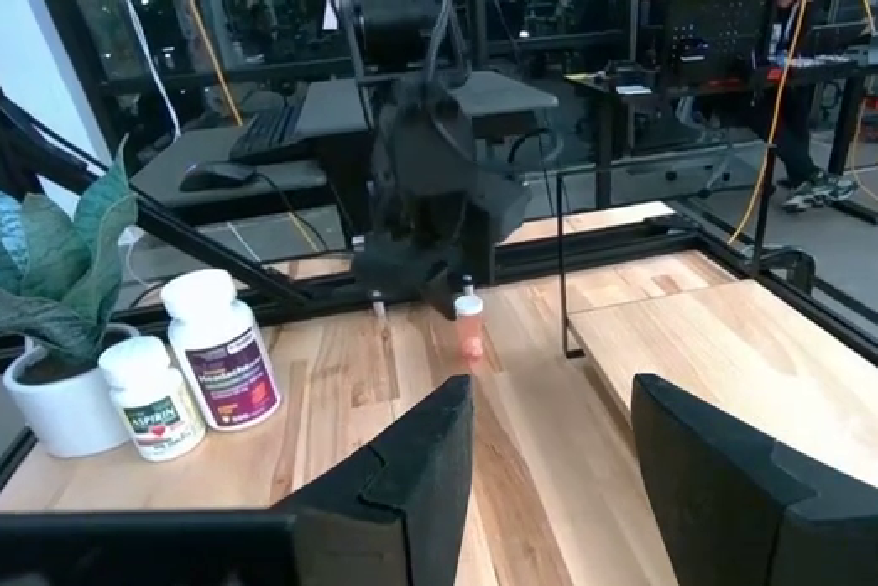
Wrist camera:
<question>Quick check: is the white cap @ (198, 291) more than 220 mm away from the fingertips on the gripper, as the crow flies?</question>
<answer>Yes.</answer>
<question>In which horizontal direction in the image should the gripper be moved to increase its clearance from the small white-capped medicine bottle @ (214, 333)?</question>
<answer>Right.</answer>
